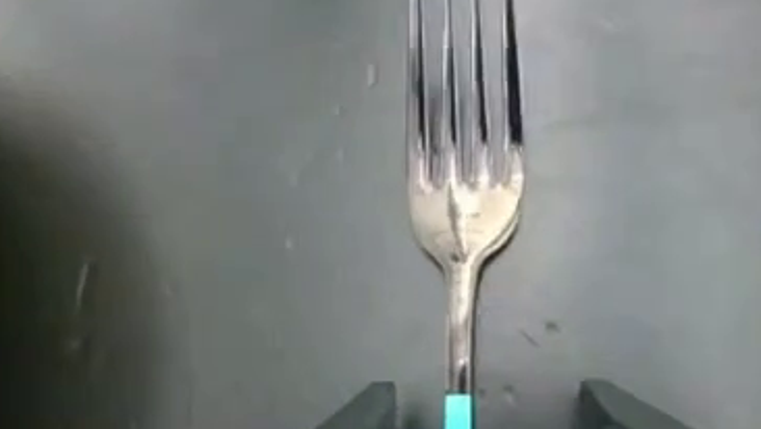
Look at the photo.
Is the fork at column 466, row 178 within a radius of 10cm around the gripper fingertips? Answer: yes
